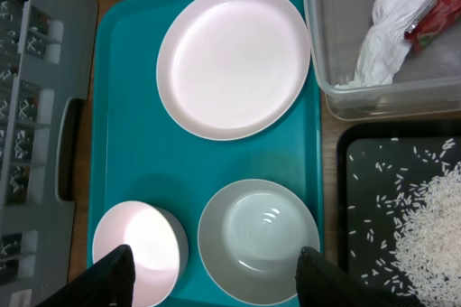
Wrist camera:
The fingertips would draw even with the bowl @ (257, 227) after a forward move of 189 mm.
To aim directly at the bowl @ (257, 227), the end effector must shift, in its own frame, down.
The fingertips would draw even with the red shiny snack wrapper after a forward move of 206 mm.
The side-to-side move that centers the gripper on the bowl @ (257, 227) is 47 mm right.
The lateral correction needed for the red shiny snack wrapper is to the right.
